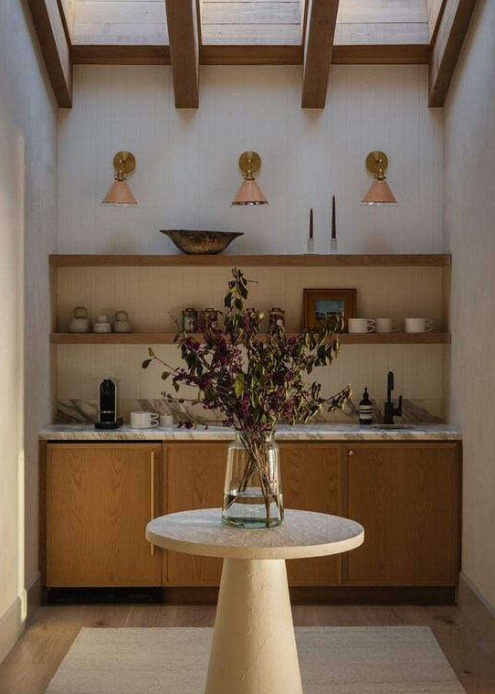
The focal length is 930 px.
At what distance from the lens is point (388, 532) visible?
4.89m

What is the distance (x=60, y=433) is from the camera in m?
4.89

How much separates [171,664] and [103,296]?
238 cm

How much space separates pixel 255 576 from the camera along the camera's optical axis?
116 inches

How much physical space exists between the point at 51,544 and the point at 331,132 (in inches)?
113

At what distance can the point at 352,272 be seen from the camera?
5.52 m

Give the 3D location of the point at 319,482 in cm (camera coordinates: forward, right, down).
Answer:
(490, 38, 72)

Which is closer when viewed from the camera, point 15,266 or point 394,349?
point 15,266

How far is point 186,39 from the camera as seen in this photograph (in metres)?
4.99

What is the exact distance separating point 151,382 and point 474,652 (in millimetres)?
2414

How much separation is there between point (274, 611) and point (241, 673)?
0.22 meters

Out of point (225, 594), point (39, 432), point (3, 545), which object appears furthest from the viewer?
point (39, 432)

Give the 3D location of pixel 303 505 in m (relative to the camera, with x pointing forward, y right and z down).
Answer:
(4.90, 0.30, 0.84)

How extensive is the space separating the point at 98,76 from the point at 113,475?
2376mm

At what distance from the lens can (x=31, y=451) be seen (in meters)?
4.68

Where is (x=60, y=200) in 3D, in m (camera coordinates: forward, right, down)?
(5.52, -1.11, -0.87)

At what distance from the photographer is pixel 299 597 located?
4.92 meters

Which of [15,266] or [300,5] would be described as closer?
[15,266]

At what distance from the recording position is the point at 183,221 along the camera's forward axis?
5.54 metres

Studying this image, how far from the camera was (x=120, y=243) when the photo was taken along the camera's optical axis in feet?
18.1

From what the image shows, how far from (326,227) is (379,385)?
0.99m

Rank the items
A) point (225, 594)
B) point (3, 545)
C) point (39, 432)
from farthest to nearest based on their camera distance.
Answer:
point (39, 432) → point (3, 545) → point (225, 594)
